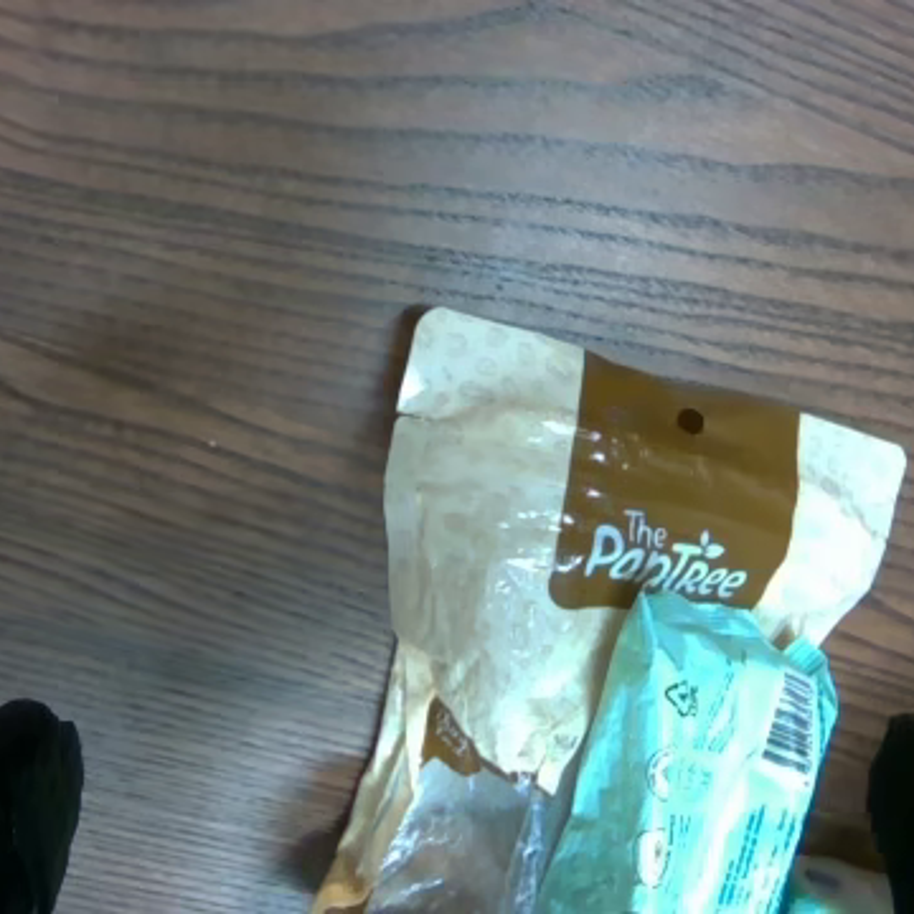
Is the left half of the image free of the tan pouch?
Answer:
Yes
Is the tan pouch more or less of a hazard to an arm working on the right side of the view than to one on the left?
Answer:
More
